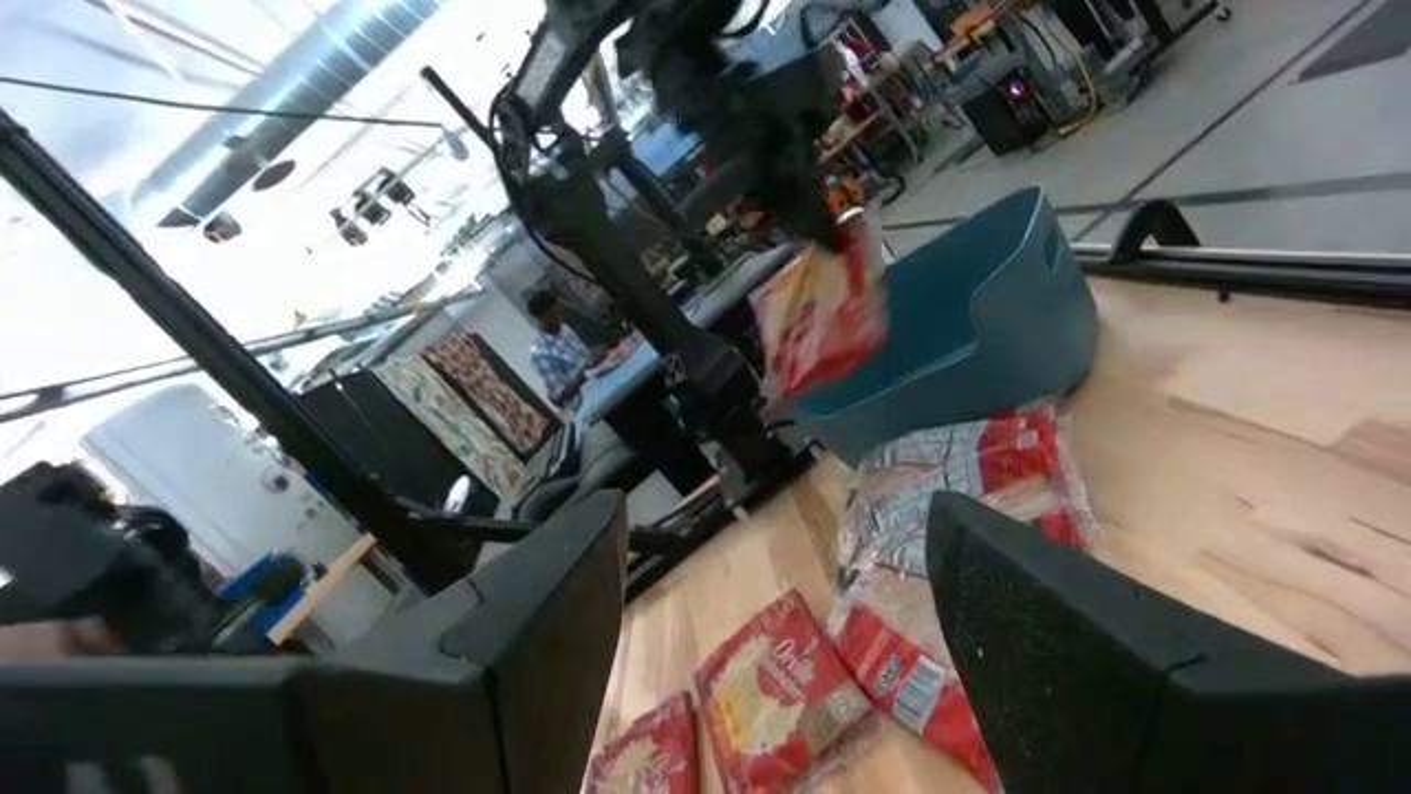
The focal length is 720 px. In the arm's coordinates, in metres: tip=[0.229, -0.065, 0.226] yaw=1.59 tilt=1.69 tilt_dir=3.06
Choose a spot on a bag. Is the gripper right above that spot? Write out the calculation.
Bag: at (821, 305)
Going straight down, the gripper lands: below the image
Offset right in the image: about 0.055 m
Offset up in the image: about 0.441 m
Image right, in the arm's axes = (cos(yaw), sin(yaw)) = (cos(1.59), sin(1.59)) = (-0.019, 1.000)
Image up, in the arm's axes = (-sin(yaw), cos(yaw)) = (-1.000, -0.019)
Move = offset right * image right + offset up * image up = 0.055 * (-0.019, 1.000) + 0.441 * (-1.000, -0.019) = (-0.442, 0.047) m
Target = tip + move = (0.229, -0.065) + (-0.442, 0.047) = (-0.213, -0.018) m
Length of the move = sqrt((-0.442)^2 + 0.047^2) = 0.444 m
Lined up (within 0.02 m)? 0.444 >= 0.02, so no
